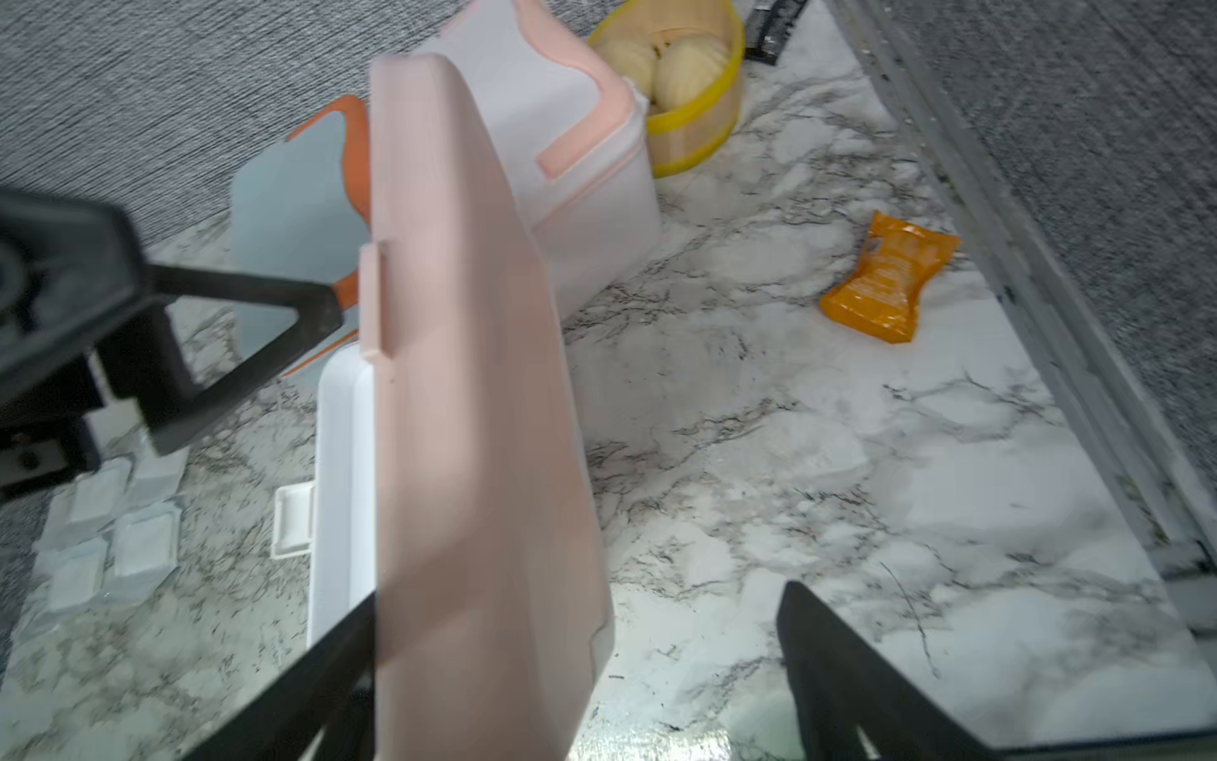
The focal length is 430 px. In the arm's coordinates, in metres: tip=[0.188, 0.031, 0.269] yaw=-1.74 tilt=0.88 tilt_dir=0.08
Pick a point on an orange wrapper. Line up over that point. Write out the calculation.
Orange wrapper: pixel (886, 276)
Going straight down, the gripper lands at: (693, 571)
Offset right in the image ≈ 0.168 m
Offset up in the image ≈ 0.201 m
Image right, in the arm's axes = (cos(yaw), sin(yaw)) = (cos(-1.74), sin(-1.74)) = (-0.168, -0.986)
Image up, in the arm's axes = (-sin(yaw), cos(yaw)) = (0.986, -0.168)
Move = offset right · image right + offset up · image up = 0.168 · (-0.168, -0.986) + 0.201 · (0.986, -0.168) = (0.170, -0.199) m
New position = tip + move = (0.188, 0.031) + (0.170, -0.199) = (0.358, -0.168) m
Length of the move = √(0.170² + (-0.199)²) = 0.262 m
Lined up to begin with (within 0.02 m)? 0.262 ≥ 0.02, so no
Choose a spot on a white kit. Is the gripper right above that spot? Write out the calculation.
White kit: pixel (579, 164)
Going straight down, the gripper lands at: (693, 571)
Offset right in the image ≈ -0.042 m
Offset up in the image ≈ 0.236 m
Image right, in the arm's axes = (cos(yaw), sin(yaw)) = (cos(-1.74), sin(-1.74)) = (-0.168, -0.986)
Image up, in the arm's axes = (-sin(yaw), cos(yaw)) = (0.986, -0.168)
Move = offset right · image right + offset up · image up = -0.042 · (-0.168, -0.986) + 0.236 · (0.986, -0.168) = (0.240, 0.002) m
New position = tip + move = (0.188, 0.031) + (0.240, 0.002) = (0.428, 0.033) m
Length of the move = √(0.240² + 0.002²) = 0.240 m
Lined up (within 0.02 m)? 0.240 ≥ 0.02, so no
